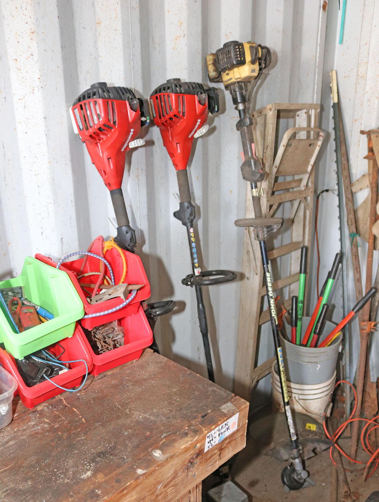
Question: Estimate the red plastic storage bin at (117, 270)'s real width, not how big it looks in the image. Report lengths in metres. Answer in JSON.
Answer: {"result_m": 0.237}

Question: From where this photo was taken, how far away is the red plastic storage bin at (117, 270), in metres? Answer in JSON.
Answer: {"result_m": 1.451}

